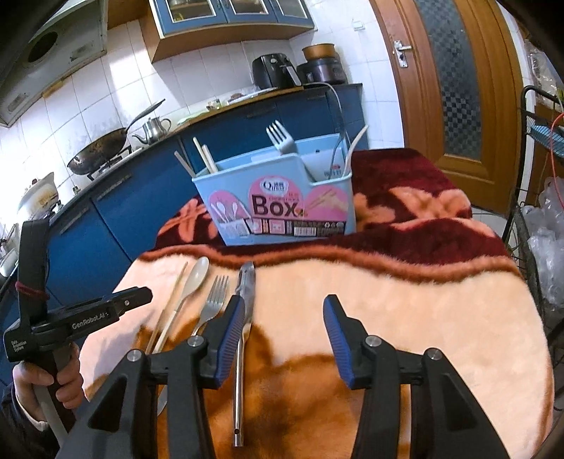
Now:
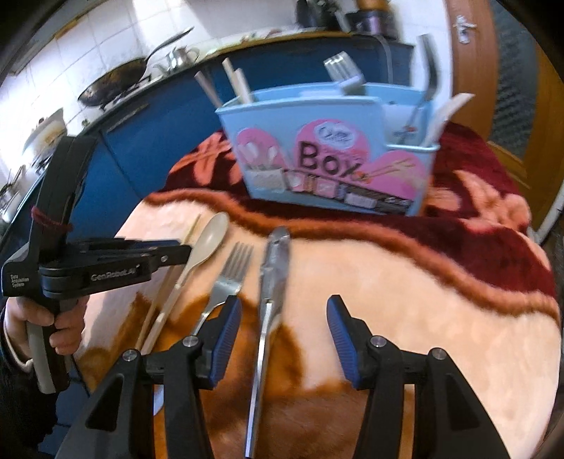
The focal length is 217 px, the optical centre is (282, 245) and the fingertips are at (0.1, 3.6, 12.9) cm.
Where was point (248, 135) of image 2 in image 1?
[216, 196]
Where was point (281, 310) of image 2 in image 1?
[251, 315]
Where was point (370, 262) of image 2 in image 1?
[315, 272]
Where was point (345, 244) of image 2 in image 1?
[296, 263]
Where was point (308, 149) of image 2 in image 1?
[259, 200]
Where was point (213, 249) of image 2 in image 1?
[199, 283]
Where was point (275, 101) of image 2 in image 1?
[232, 168]
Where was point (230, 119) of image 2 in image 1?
[202, 186]
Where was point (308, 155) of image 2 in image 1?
[259, 204]
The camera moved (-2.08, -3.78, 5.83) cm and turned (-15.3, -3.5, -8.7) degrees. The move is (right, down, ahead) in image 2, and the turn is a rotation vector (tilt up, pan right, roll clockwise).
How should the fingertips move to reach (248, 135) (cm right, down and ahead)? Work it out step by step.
Same point in image 1: (216, 196)
Lens distortion: too large to triangulate
Estimated depth ≈ 17.3 cm
Right of the camera ≈ -3.0 cm
Down from the camera ≈ -9.7 cm
From the fingertips = (right, down, depth) - fingertips = (-3.0, -9.7, 17.3) - (0.1, 3.6, 12.9) = (-3.1, -13.3, 4.4) cm
Would the fingertips close on that exact spot? no
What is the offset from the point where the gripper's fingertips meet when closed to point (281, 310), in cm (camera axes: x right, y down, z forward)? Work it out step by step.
Same point in image 1: (251, 315)
Lens distortion: small
Without the rotation = (251, 315) rotated by (15.3, 3.5, 8.7) degrees = (260, 251)
Shift in y = 251 - 310 = -59 px
Pixels from centre = 251 - 245 = 6 px
Depth = (focal length × move down - pixels from centre × move ahead) / shift = (217 × (-3.78) - 6 × 5.83) / (-59) = (-820.26 - 34.98) / (-59) = -855.24 / (-59) = 14.5 cm
Right of the camera ≈ -0.1 cm
Down from the camera ≈ 4.5 cm
From the fingertips = (right, down, depth) - fingertips = (-0.1, 4.5, 14.5) - (0.1, 3.6, 12.9) = (-0.2, 0.9, 1.6) cm
Would the fingertips close on that exact spot? maybe
